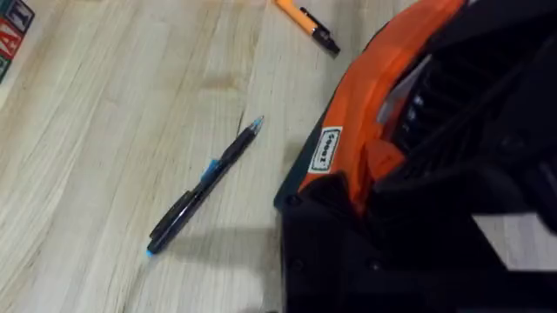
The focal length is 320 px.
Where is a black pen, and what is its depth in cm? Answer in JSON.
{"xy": [184, 208], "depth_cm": 25.5}
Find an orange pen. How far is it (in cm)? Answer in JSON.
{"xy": [300, 16], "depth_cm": 31.7}
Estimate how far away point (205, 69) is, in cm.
30.9
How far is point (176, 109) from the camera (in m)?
0.295
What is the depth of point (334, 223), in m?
0.145
